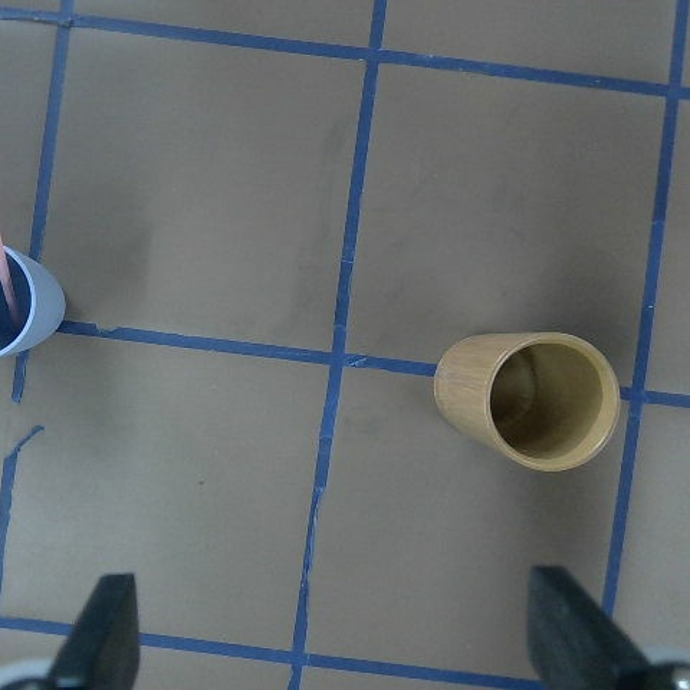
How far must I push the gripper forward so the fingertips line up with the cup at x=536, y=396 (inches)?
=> 13.6 in
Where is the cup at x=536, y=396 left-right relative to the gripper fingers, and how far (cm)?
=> 18.2 cm right
